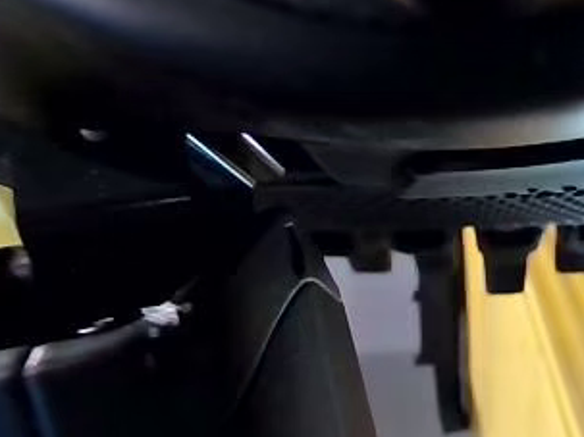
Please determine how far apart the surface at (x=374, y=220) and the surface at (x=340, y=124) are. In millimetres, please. Roughly 26 millimetres in a straight line.
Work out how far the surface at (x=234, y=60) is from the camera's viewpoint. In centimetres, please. It's about 5.4 centimetres away.
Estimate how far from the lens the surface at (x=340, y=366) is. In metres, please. Its depth is about 0.073 metres.
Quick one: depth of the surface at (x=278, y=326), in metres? Its depth is about 0.062 metres.
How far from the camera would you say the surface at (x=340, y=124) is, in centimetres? The depth is 5.6 centimetres.
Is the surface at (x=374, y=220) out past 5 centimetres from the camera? Yes.
